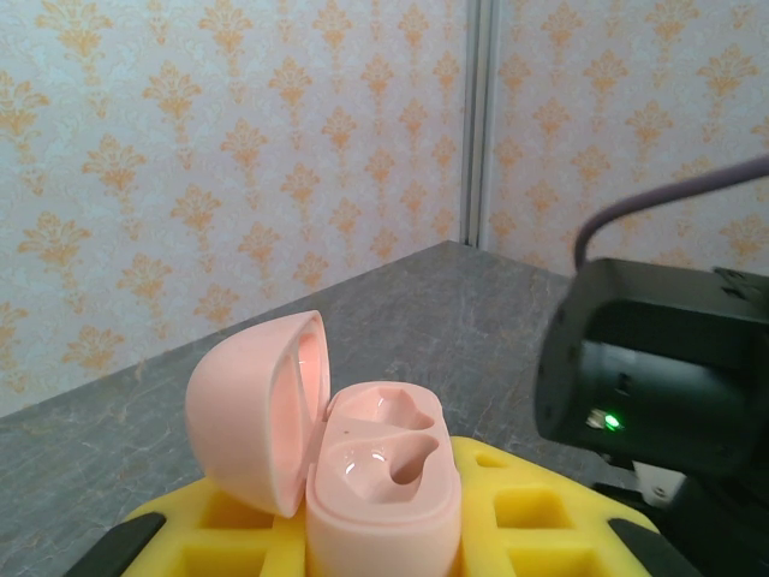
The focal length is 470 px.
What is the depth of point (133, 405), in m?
0.475
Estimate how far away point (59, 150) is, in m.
0.436
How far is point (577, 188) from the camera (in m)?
0.721
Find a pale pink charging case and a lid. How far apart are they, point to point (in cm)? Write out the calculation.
Pale pink charging case: at (369, 457), depth ≈ 6.9 cm
Lid: at (260, 387), depth ≈ 6.2 cm
Offset across the image ≈ 1.8 cm
Depth offset = 6.9 − 6.2 = 0.7 cm
Distance = √(offset across the image² + depth offset²) = √(1.8² + 0.7²) = 1.9 cm
